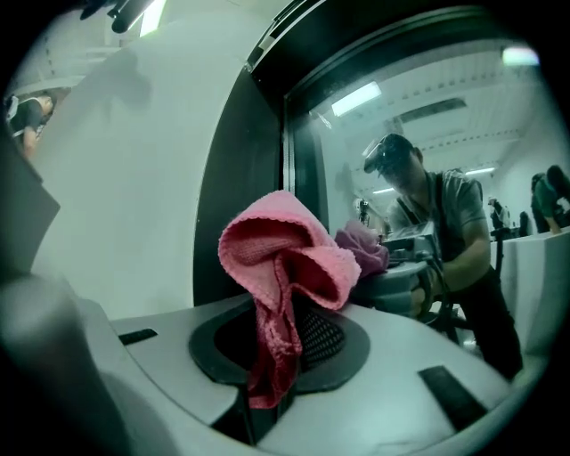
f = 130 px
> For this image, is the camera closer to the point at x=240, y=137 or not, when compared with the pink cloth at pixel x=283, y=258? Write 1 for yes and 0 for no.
0
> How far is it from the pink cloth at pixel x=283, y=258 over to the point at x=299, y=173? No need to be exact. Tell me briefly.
approx 16 cm
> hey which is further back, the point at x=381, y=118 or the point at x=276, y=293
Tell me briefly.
The point at x=381, y=118.
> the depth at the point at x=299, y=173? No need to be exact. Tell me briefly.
That's 20 cm.
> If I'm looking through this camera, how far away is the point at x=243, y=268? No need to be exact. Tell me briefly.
Looks like 9 cm.
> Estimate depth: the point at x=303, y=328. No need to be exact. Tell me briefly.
I'd say 8 cm.
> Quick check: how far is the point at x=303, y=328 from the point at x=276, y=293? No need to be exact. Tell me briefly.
Close to 4 cm.
